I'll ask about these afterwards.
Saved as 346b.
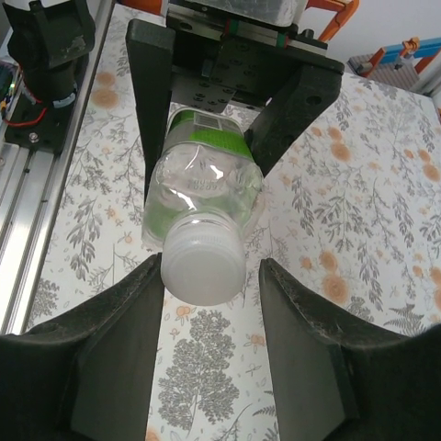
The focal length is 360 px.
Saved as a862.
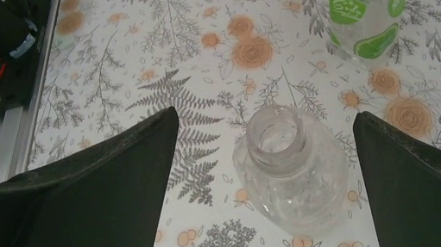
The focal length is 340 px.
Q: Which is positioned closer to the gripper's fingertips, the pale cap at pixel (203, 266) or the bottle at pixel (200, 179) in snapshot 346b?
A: the pale cap
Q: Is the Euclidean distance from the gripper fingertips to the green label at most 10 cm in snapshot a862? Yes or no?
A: no
